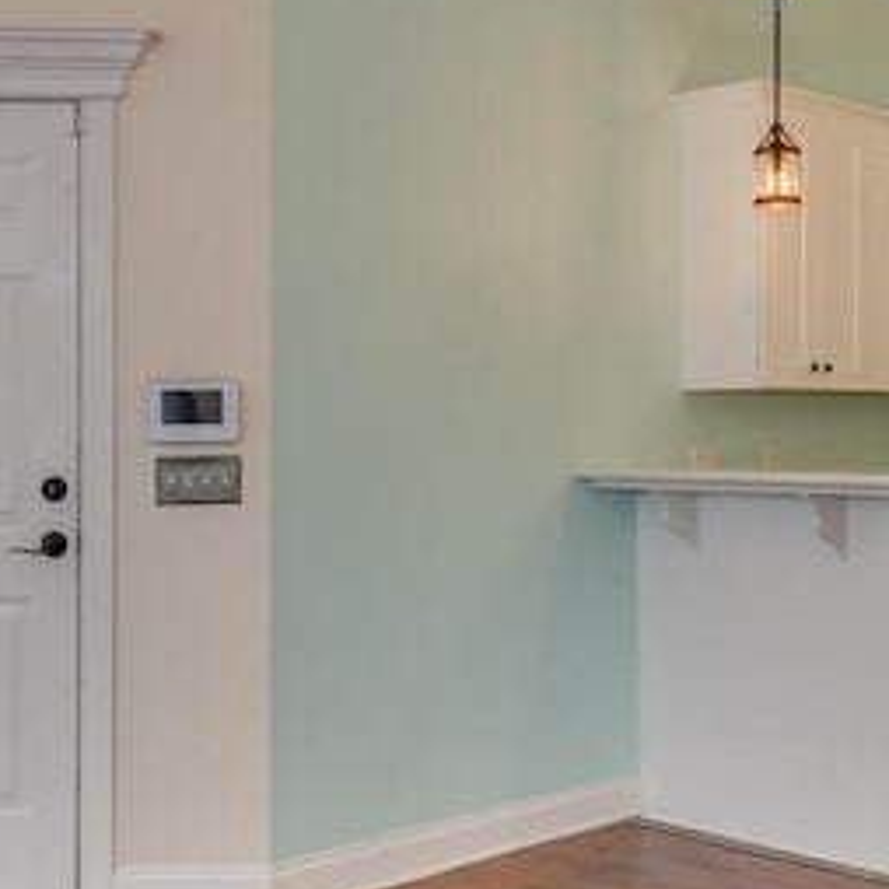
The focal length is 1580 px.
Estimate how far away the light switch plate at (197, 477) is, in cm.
419.1
